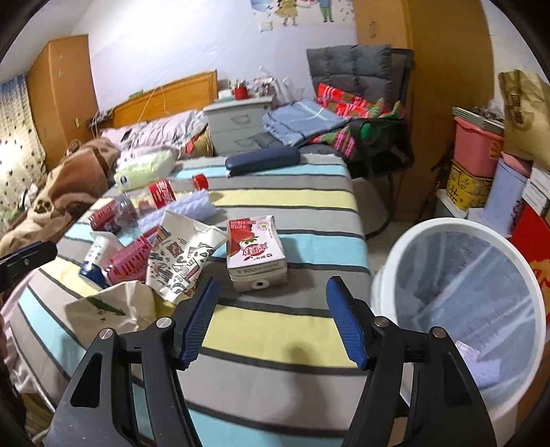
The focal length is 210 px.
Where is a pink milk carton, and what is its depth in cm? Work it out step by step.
Position in the image: (254, 249)
Endpoints: (226, 257), (283, 248)
Span in pixels = √((283 - 226)² + (257 - 248)²) = 58 px
True span ≈ 4.9 cm
Distance = focal length · true span / span in pixels = 210 · 4.9 / 58 = 17.7 cm
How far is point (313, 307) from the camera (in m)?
0.170
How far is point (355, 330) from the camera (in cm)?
7.3
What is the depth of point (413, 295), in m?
0.253
